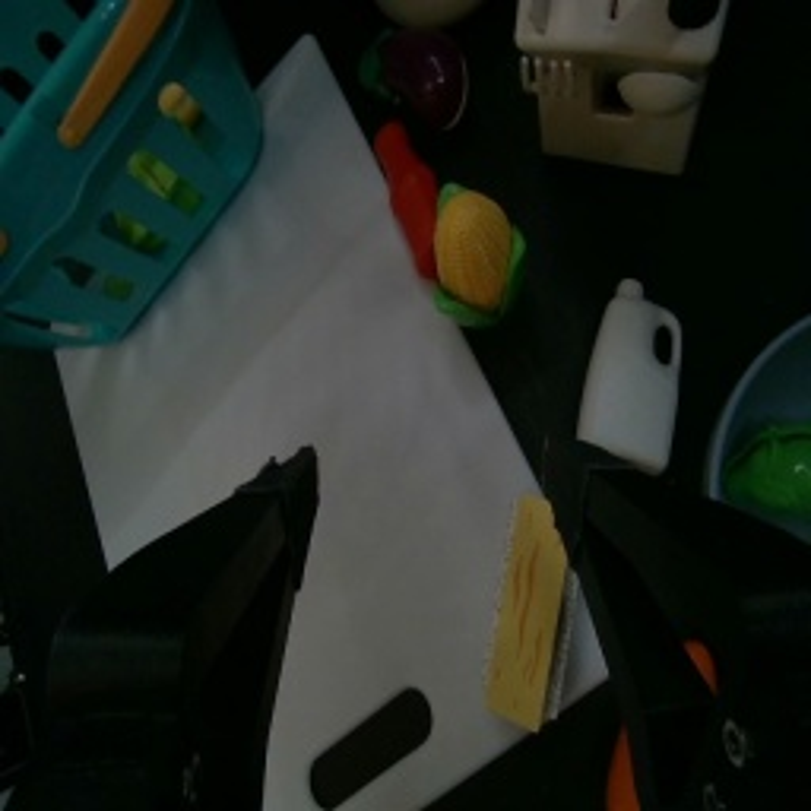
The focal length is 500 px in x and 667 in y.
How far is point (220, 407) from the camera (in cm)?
34.5
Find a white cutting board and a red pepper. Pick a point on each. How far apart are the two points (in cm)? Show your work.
White cutting board: at (302, 429), depth ≈ 32.4 cm
Red pepper: at (407, 178), depth ≈ 29.5 cm
Offset across the image ≈ 13.1 cm
Depth offset = 32.4 − 29.5 = 2.9 cm
Distance = √(offset across the image² + depth offset²) = √(13.1² + 2.9²) = 13.4 cm
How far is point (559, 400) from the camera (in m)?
0.283
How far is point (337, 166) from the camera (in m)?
0.346
